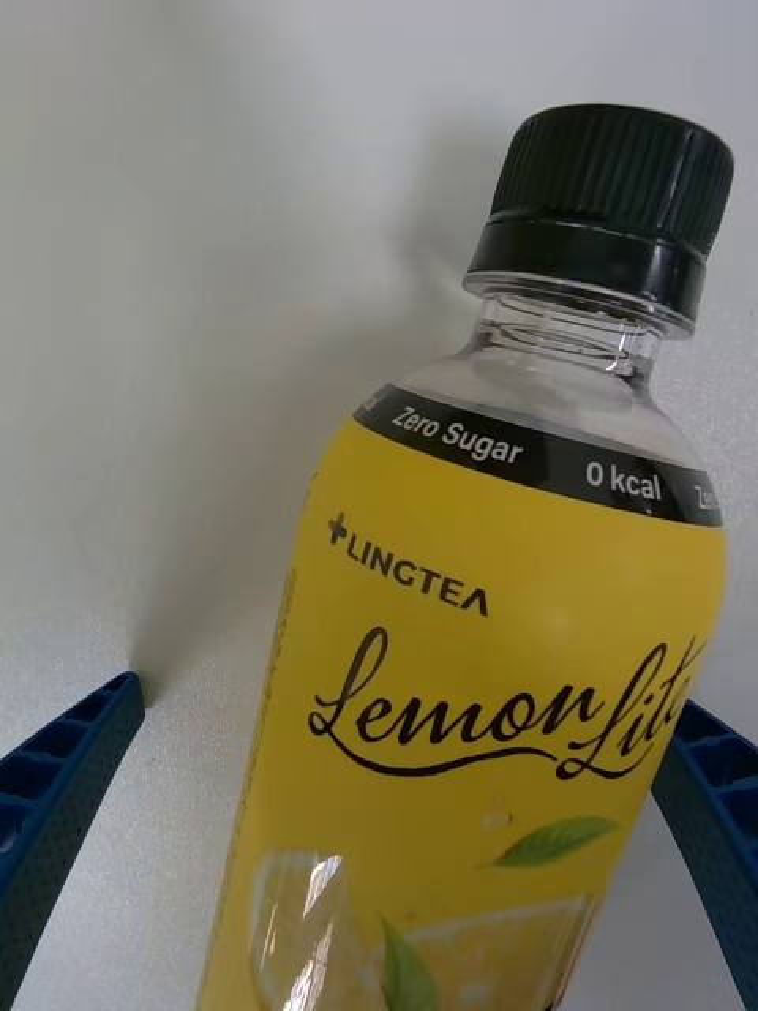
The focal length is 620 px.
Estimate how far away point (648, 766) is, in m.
0.080
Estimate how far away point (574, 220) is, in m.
0.076
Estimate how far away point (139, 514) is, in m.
0.127
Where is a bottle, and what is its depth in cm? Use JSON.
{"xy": [485, 629], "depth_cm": 6.9}
